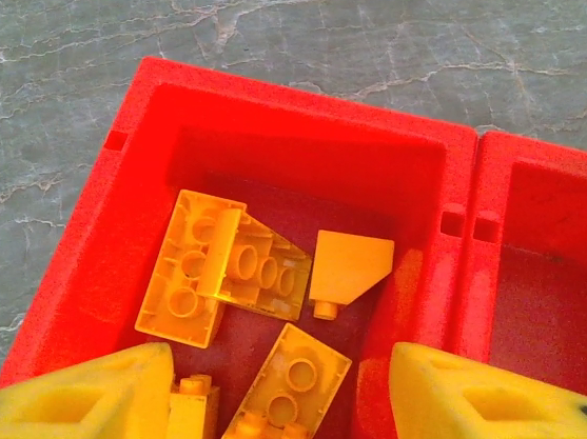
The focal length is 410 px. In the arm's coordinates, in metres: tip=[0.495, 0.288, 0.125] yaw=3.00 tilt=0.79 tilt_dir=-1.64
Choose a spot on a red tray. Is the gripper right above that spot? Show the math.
Red tray: at (535, 308)
Where the gripper would land: (298, 357)
Error right in the picture ≈ 0.109 m
Error up in the picture ≈ 0.020 m
Picture right, in the arm's axes = (cos(yaw), sin(yaw)) = (cos(3.00), sin(3.00)) = (-0.990, 0.141)
Picture up, in the arm's axes = (-sin(yaw), cos(yaw)) = (-0.141, -0.990)
Move = error right * picture right + error up * picture up = 0.109 * (-0.990, 0.141) + 0.020 * (-0.141, -0.990) = (-0.111, -0.004) m
New position = tip + move = (0.495, 0.288) + (-0.111, -0.004) = (0.384, 0.284) m
Distance to move = sqrt((-0.111)^2 + (-0.004)^2) = 0.111 m
Lined up (within 0.02 m)? 0.111 >= 0.02, so no
